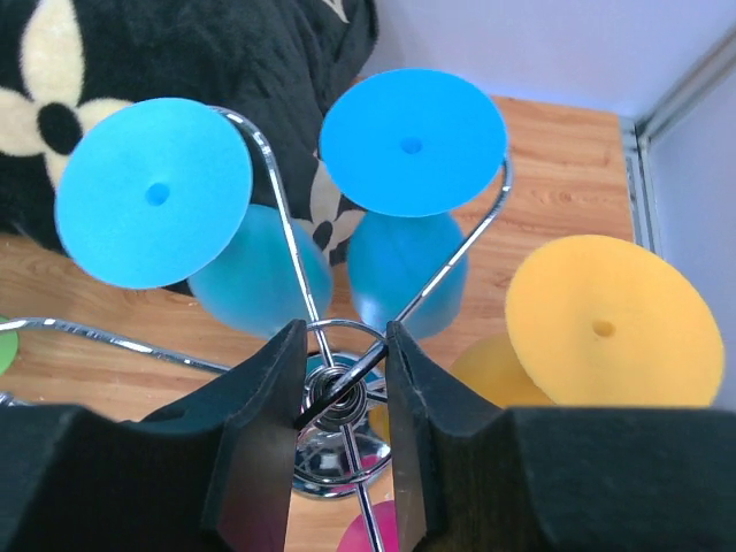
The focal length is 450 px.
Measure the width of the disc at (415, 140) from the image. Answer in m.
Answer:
0.074 m
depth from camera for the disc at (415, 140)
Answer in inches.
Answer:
7.4 in
